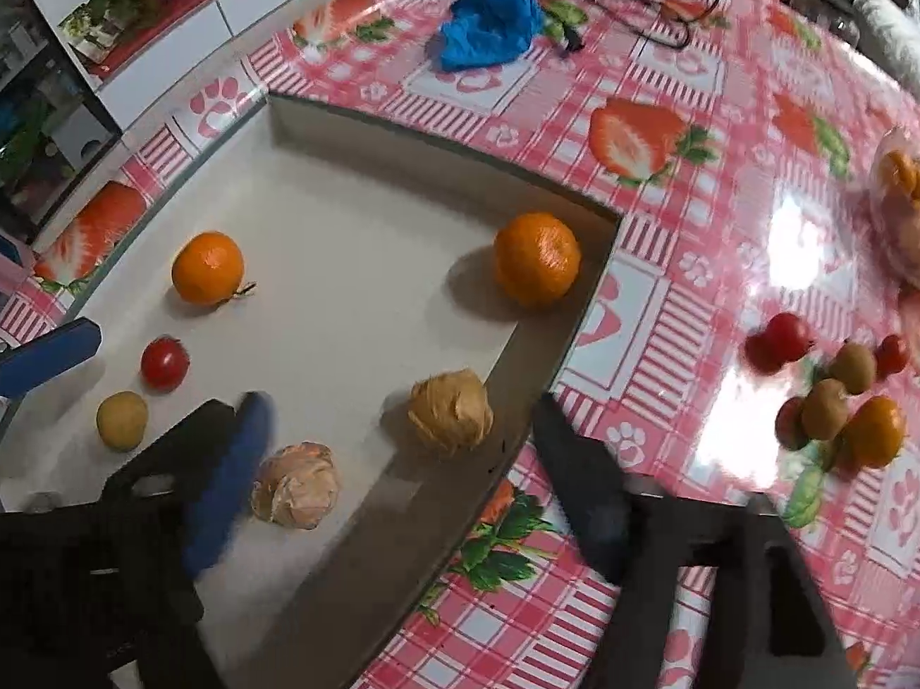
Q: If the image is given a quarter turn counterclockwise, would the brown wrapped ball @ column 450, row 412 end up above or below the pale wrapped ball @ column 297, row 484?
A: Above
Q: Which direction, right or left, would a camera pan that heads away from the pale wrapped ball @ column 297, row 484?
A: Right
